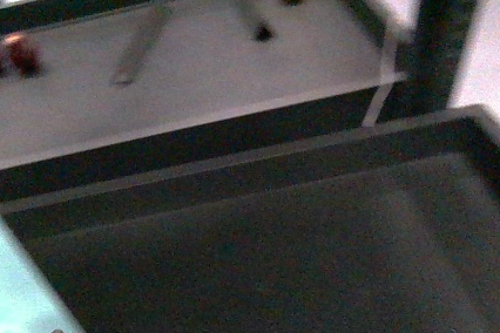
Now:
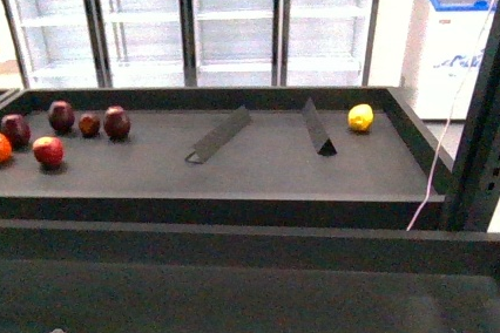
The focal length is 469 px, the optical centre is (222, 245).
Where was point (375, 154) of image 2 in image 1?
[315, 27]
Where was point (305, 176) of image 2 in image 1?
[248, 73]
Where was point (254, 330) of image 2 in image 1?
[240, 272]
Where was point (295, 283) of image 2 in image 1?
[267, 207]
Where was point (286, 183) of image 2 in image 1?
[230, 87]
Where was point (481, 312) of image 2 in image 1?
[456, 196]
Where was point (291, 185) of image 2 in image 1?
[236, 89]
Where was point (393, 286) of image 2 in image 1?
[366, 187]
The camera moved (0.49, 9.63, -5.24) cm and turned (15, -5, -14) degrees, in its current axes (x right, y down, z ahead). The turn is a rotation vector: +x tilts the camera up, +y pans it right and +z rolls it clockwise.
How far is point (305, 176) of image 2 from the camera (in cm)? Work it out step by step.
In image 1: (248, 73)
Lens distortion: small
Corrected for the turn = (248, 73) rotated by (-15, 5, 14) degrees = (311, 216)
Disparity in y = 216 − 176 = 40 px
Pixels from centre = 216 − 245 = -29 px
Depth = (focal length × move down − pixels from centre × move ahead) / disparity = (469 × 9.63 − (-29) × (-5.24)) / 40 = (4516.47 − 151.96) / 40 = 4364.51 / 40 = 109.1 cm
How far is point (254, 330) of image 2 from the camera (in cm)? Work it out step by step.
In image 1: (240, 272)
Lens distortion: small
Corrected for the turn = (240, 272) rotated by (-15, 5, 14) degrees = (260, 409)
Disparity in y = 409 − 330 = 79 px
Pixels from centre = 409 − 245 = 164 px
Depth = (focal length × move down − pixels from centre × move ahead) / disparity = (469 × 9.63 − 164 × (-5.24)) / 79 = (4516.47 − (-859.36)) / 79 = 5375.83 / 79 = 68.0 cm
